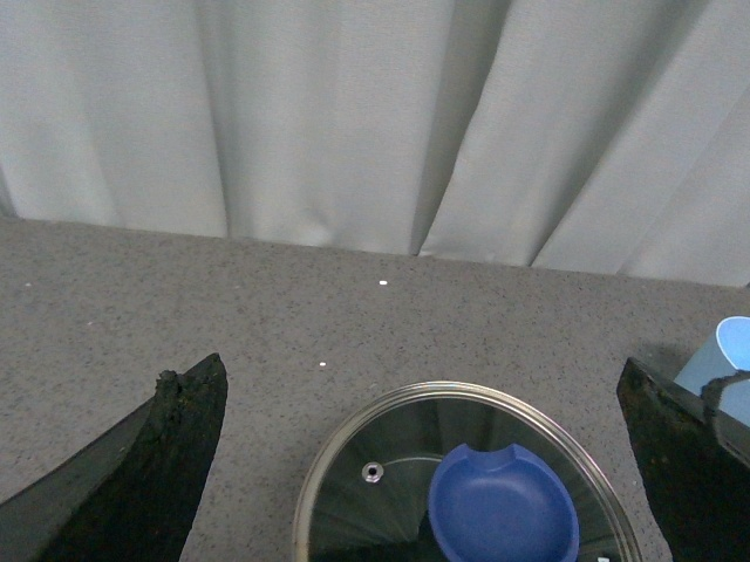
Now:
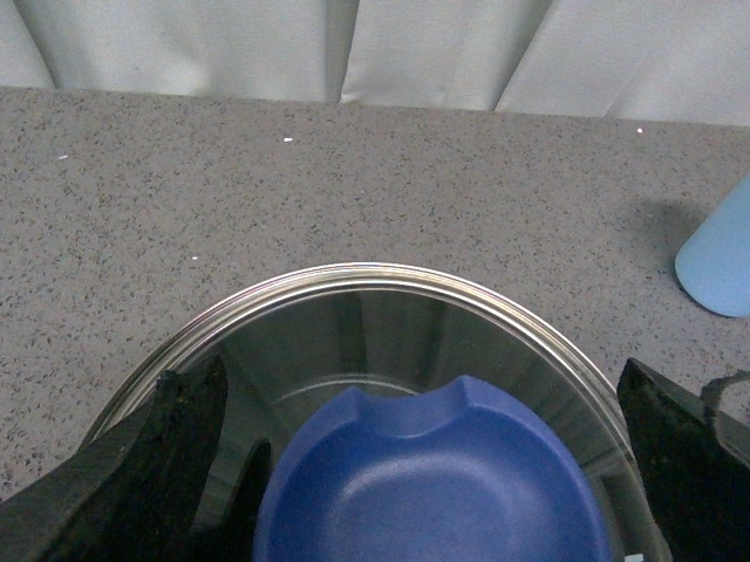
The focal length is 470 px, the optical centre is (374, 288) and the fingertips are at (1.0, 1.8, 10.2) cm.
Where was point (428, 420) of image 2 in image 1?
[497, 464]
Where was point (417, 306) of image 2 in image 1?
[477, 409]
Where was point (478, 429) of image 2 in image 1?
[520, 469]
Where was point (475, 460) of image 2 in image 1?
[519, 484]
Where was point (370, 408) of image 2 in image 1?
[471, 458]
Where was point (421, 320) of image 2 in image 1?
[478, 418]
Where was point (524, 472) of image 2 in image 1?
[542, 493]
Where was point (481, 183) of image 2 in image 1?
[520, 322]
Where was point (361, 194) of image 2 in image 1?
[434, 326]
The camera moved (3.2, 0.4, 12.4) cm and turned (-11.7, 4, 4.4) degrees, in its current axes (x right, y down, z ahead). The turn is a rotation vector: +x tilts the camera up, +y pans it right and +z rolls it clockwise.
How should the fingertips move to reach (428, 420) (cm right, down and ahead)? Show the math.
In image 1: (497, 464)
Lens distortion: small
Without the rotation = (497, 464) rotated by (11.7, -4, -4.4) degrees = (466, 351)
Shift in y = 351 - 420 = -69 px
Pixels from centre = 351 - 288 = 63 px
Depth = (focal length · move down - pixels from centre · move ahead) / shift = (470 · 0.4 - 63 · 12.4) / (-69) = (188 - 781.2) / (-69) = -593.2 / (-69) = 8.6 cm
Right of the camera = (x - centre x) · depth / focal length = (428 - 374) · 8.6 / 470 = 1.0 cm
Down from the camera = (y - centre y) · depth / focal length = (420 - 288) · 8.6 / 470 = 2.4 cm
From the fingertips = (right, down, depth) - fingertips = (1.0, 2.4, 8.6) - (1.0, 1.8, 10.2) = (0.0, 0.6, -1.6) cm
If I closed now, would that point be between the fingertips? yes
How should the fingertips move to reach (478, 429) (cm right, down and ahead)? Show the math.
In image 1: (520, 469)
Lens distortion: small
Without the rotation = (520, 469) rotated by (11.7, -4, -4.4) degrees = (487, 354)
Shift in y = 354 - 429 = -75 px
Pixels from centre = 354 - 288 = 66 px
Depth = (focal length · move down - pixels from centre · move ahead) / shift = (470 · 0.4 - 66 · 12.4) / (-75) = (188 - 818.4) / (-75) = -630.4 / (-75) = 8.4 cm
Right of the camera = (x - centre x) · depth / focal length = (478 - 374) · 8.4 / 470 = 1.9 cm
Down from the camera = (y - centre y) · depth / focal length = (429 - 288) · 8.4 / 470 = 2.5 cm
From the fingertips = (right, down, depth) - fingertips = (1.9, 2.5, 8.4) - (1.0, 1.8, 10.2) = (0.9, 0.7, -1.8) cm
If I closed now, would that point be between the fingertips? yes
